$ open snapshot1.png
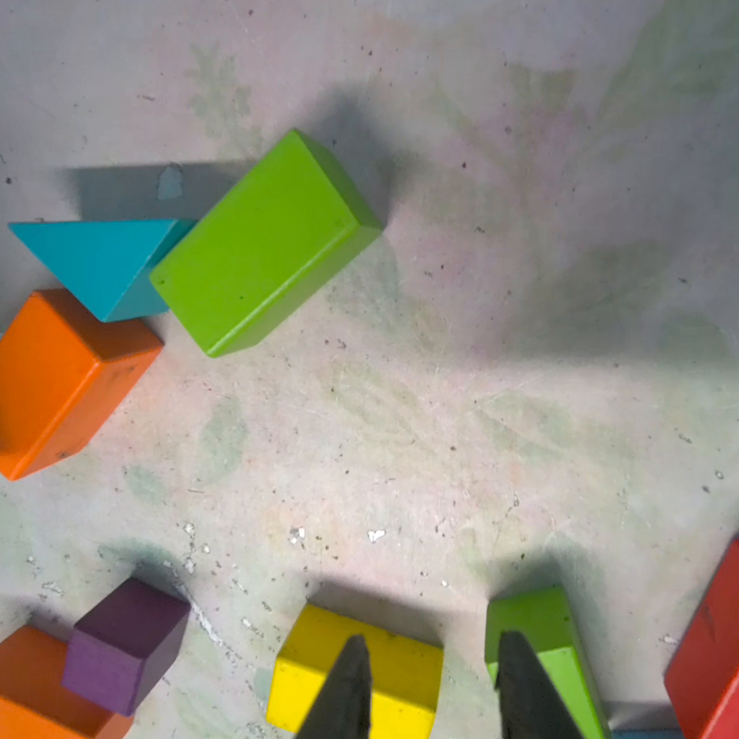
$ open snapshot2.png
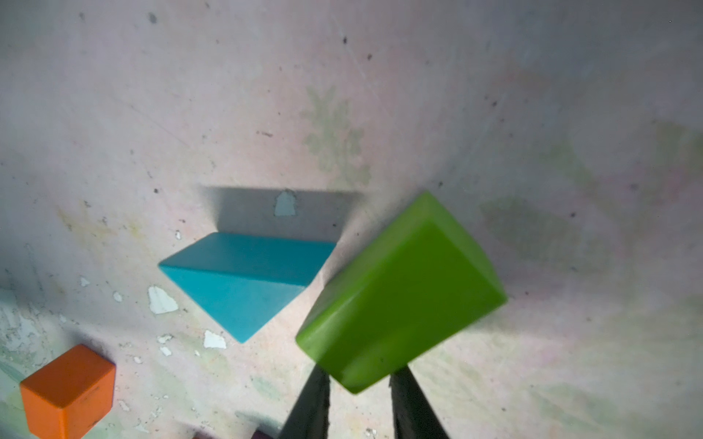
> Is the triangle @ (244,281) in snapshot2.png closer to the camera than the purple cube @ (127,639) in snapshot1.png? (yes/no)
yes
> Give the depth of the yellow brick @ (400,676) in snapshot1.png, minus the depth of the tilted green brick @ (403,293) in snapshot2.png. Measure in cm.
11cm
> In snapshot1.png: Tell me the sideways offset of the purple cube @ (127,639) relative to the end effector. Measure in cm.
11cm left
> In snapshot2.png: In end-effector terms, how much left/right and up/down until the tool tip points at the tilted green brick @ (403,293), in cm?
1cm right and 4cm up
